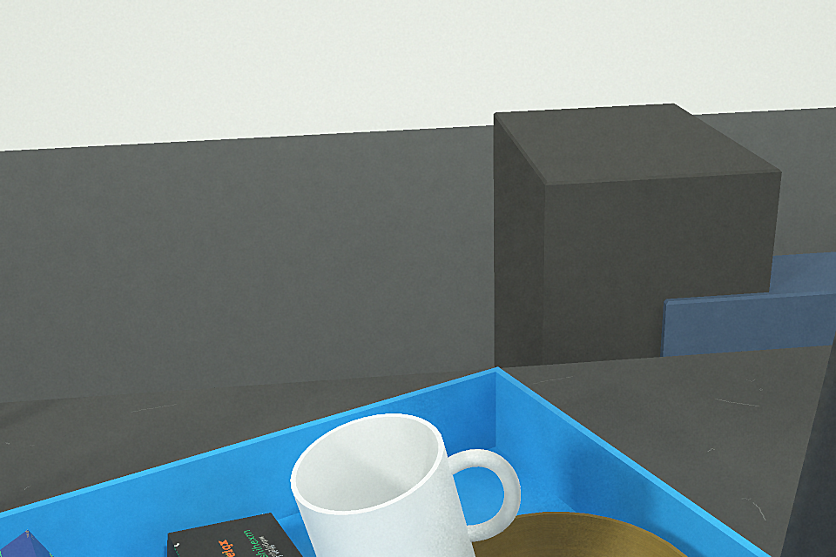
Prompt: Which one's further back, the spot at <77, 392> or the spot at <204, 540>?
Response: the spot at <77, 392>

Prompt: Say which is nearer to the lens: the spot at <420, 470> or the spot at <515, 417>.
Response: the spot at <420, 470>

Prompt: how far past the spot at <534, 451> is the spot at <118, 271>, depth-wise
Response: 239.3cm

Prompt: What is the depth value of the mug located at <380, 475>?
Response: 62.6cm

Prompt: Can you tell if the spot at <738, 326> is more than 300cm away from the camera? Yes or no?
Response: no

